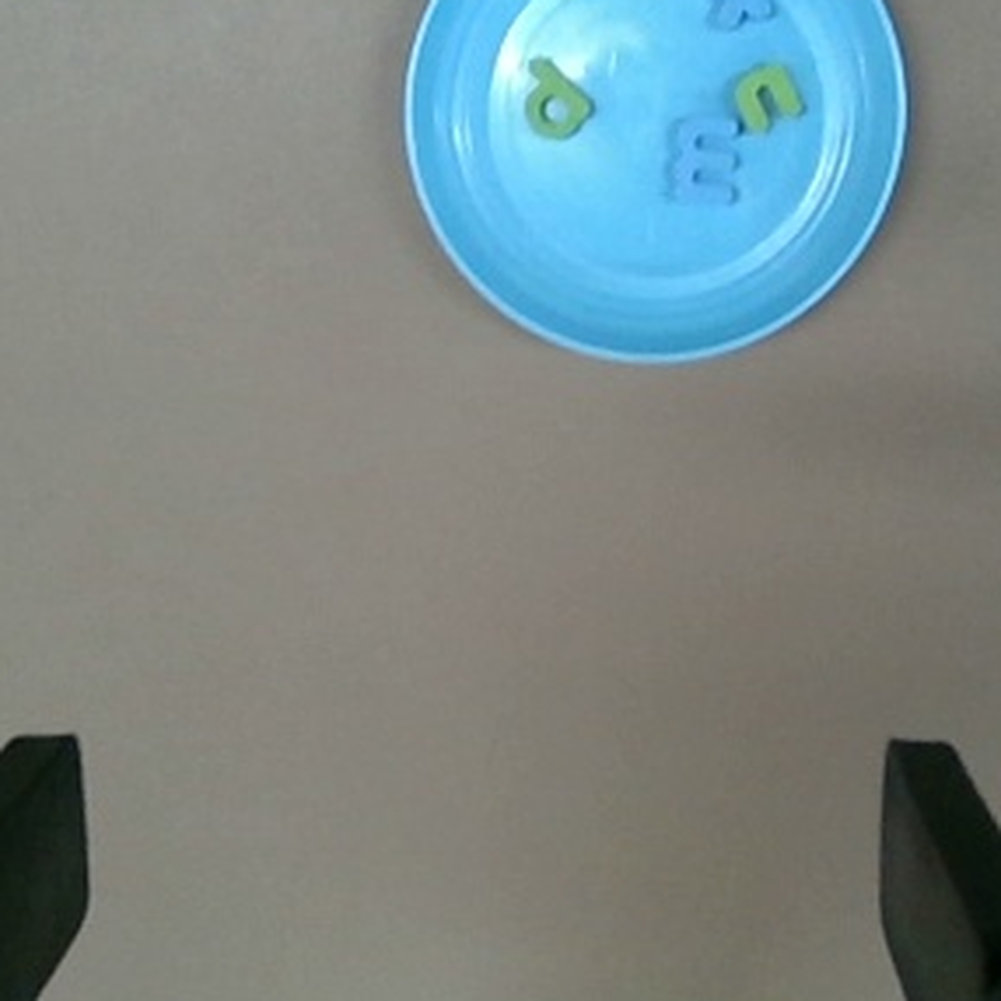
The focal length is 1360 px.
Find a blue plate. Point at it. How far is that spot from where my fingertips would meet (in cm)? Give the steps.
Where the fingertips would meet: at (482, 818), depth ≈ 16.4 cm
Blue plate: at (652, 64), depth ≈ 55.9 cm
Forward = object depth − fingertip depth = 55.9 − 16.4 = 39.5 cm
Right of the fingertips ≈ 4.5 cm
Down from the fingertips ≈ -16.1 cm
Total distance = √(forward² + right² + down²) = √(39.5² + 4.5² + (-16.1)²) = 42.9 cm
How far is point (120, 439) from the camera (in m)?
0.607
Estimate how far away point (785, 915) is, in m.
0.620
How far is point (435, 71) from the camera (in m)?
0.553
